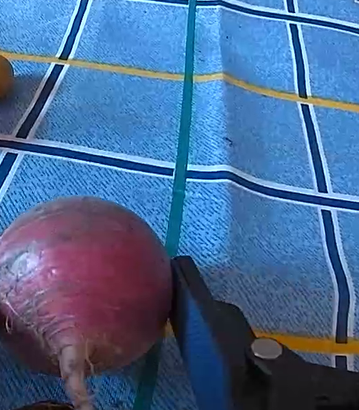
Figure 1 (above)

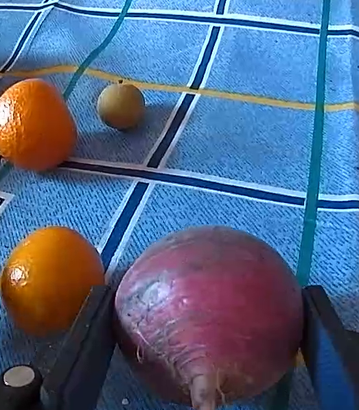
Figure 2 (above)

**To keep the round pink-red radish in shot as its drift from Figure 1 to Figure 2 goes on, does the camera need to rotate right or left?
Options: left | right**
right

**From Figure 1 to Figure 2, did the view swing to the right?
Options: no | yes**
no

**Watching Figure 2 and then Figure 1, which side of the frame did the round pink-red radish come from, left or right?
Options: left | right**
right

